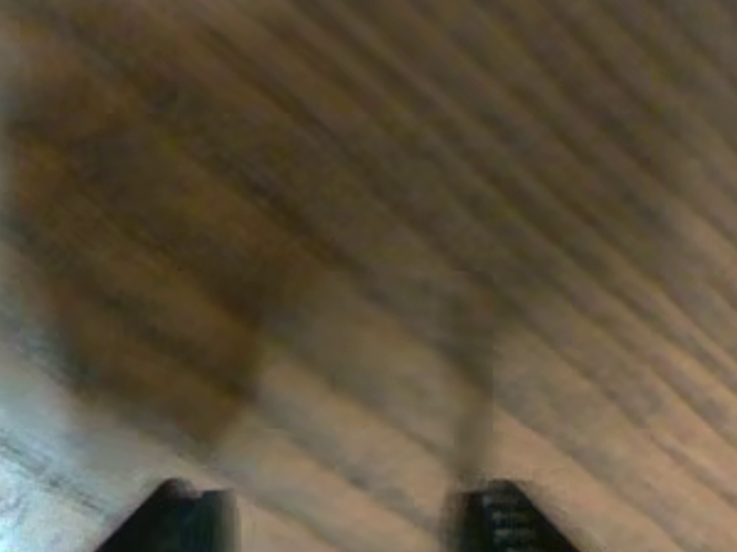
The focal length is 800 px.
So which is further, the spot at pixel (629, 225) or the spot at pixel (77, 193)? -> The spot at pixel (629, 225)
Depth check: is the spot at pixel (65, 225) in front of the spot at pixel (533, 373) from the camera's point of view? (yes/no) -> Yes
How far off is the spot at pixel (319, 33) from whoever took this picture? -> 9.4 cm
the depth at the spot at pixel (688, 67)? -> 11.0 cm
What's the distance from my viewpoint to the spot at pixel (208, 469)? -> 10.7 cm
